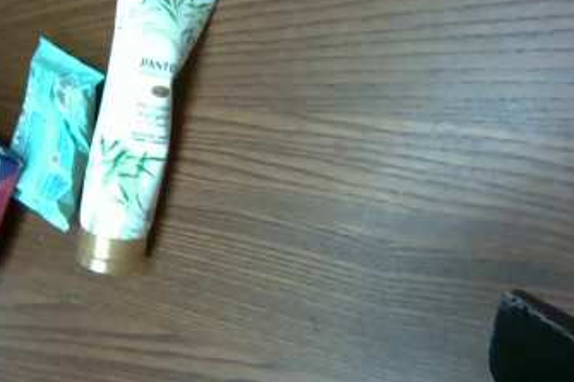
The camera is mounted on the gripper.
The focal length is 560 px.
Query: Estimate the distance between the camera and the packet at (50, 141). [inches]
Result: 16.8in
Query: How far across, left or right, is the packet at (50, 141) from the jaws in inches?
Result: 5.2in left
